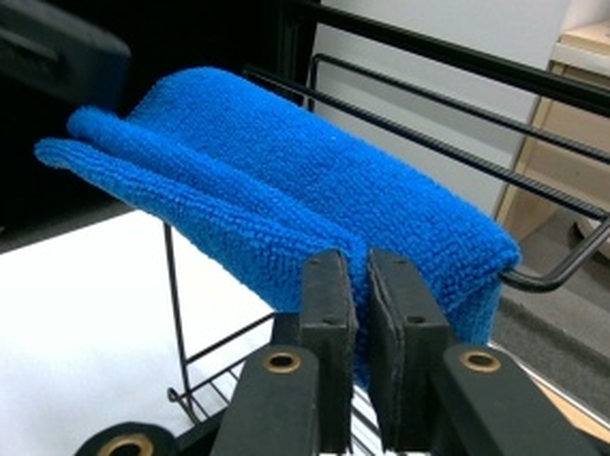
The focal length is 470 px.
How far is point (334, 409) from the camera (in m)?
0.075
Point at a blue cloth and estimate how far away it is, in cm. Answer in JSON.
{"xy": [272, 187], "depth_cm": 13.1}
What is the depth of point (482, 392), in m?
0.060
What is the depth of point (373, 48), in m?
1.525
